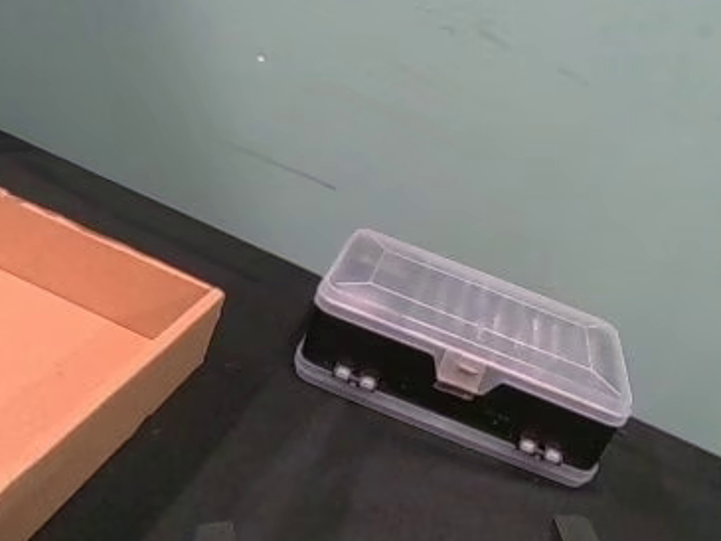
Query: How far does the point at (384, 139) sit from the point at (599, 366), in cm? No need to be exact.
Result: 38cm.
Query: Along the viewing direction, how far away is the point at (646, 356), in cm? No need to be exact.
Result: 70cm.
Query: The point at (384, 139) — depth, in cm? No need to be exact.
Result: 71cm.
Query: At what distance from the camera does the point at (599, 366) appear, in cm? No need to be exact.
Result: 38cm.
